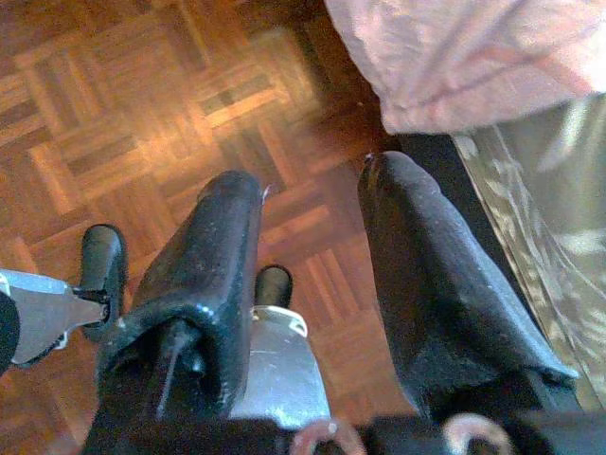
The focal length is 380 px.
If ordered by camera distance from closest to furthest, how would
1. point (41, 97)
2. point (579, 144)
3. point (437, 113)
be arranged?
point (579, 144), point (437, 113), point (41, 97)

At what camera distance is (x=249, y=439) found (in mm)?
52

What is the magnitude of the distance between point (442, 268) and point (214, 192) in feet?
0.154

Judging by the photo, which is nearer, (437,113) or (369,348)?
(437,113)

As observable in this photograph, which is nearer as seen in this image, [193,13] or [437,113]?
[437,113]

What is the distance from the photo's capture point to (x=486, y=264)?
61 mm

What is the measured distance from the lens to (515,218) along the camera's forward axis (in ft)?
1.426

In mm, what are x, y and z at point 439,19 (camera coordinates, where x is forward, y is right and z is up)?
(347, 131, 192)

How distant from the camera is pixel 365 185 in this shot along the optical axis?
0.322ft

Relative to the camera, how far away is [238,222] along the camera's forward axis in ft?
0.231

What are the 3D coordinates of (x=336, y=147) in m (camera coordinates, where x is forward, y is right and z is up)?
(0.685, 0.066, 0.141)

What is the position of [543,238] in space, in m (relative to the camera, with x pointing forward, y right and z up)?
(0.403, 0.264, -0.014)

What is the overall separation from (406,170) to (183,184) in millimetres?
634

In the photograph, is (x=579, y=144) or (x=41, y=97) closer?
(x=579, y=144)

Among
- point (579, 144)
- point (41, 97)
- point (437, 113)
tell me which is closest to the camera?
point (579, 144)

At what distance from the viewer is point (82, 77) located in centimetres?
65.1

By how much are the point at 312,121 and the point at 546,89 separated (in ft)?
1.402

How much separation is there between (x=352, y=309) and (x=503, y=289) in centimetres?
66.8

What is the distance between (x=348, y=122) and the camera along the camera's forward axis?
2.240 ft

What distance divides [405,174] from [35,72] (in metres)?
0.785

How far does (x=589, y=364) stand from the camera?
46.1 centimetres

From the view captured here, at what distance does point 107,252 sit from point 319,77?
480 mm

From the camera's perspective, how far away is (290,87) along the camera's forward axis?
0.674 metres
